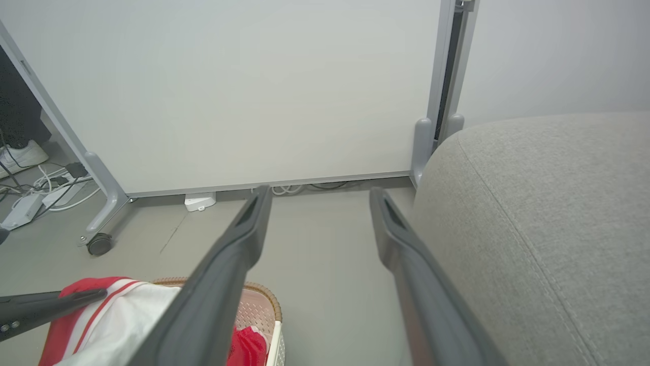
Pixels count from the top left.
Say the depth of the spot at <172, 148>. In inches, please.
Approximately 27.1 inches.
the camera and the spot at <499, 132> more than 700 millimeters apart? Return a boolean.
false
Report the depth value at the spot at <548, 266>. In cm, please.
18.5 centimeters.
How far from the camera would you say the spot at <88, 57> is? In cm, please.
54.1 centimeters.
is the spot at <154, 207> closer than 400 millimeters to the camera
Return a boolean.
false
